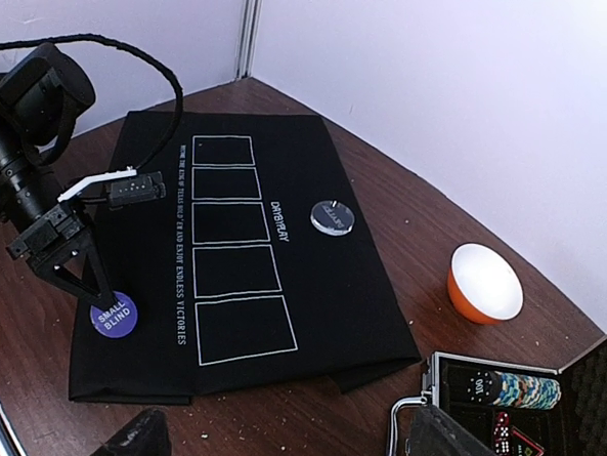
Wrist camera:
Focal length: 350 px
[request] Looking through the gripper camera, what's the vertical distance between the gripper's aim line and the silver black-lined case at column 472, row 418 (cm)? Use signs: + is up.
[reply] -21.6
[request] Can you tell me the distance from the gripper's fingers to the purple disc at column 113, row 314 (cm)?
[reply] 26.9
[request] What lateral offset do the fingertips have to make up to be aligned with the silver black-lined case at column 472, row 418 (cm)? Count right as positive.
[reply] +20.8
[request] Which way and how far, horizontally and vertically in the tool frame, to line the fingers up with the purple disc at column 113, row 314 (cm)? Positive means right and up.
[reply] (-16.6, -9.5)
